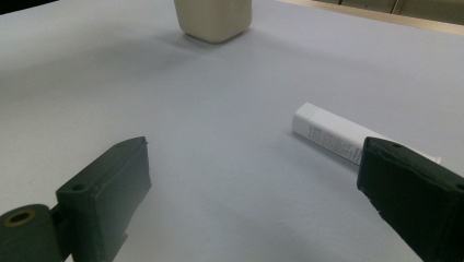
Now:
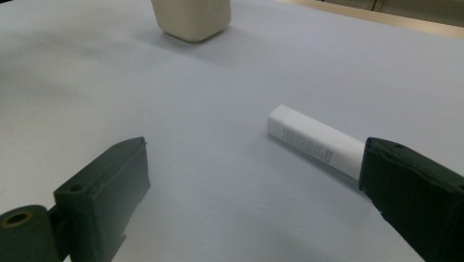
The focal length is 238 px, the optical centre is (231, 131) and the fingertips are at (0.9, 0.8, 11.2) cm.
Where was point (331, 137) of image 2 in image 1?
[360, 134]
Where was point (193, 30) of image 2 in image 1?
[214, 31]
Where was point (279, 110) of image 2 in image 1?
[305, 108]
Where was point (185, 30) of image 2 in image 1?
[206, 30]
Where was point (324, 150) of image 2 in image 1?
[353, 148]
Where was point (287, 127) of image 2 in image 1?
[314, 124]
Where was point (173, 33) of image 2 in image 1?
[194, 34]
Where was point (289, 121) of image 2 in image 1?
[315, 119]
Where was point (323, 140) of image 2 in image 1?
[351, 137]
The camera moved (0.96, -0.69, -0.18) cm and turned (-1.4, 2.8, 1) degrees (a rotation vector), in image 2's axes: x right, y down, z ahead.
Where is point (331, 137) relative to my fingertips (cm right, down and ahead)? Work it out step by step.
Match in image 1: (360, 134)
Lens distortion: small, but there's too little parallax to triangulate reliably
Depth ≈ 16.1 cm
Right of the camera = (x − centre x) × depth ÷ focal length = (331 − 231) × 16.1 ÷ 238 = 6.8 cm
Down from the camera = (y − centre y) × depth ÷ focal length = (137 − 131) × 16.1 ÷ 238 = 0.4 cm
Offset = (right, down, depth) − fingertips = (6.8, 0.4, 16.1) − (0.9, 0.8, 11.2) = (5.9, -0.4, 4.9) cm
Between the fingers? no
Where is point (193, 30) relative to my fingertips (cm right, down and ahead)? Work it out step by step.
Match in image 1: (214, 31)
Lens distortion: small
Corrected for the turn = (214, 31) rotated by (1.4, -2.8, -1) degrees = (200, 24)
Shift in x = 200 − 193 = 7 px, too small to triangulate
Depth ≈ 28.2 cm
Right of the camera = (x − centre x) × depth ÷ focal length = (193 − 231) × 28.2 ÷ 238 = -4.5 cm
Down from the camera = (y − centre y) × depth ÷ focal length = (30 − 131) × 28.2 ÷ 238 = -12.0 cm
Offset = (right, down, depth) − fingertips = (-4.5, -12.0, 28.2) − (0.9, 0.8, 11.2) = (-5.4, -12.8, 17.0) cm
Between the fingers? no
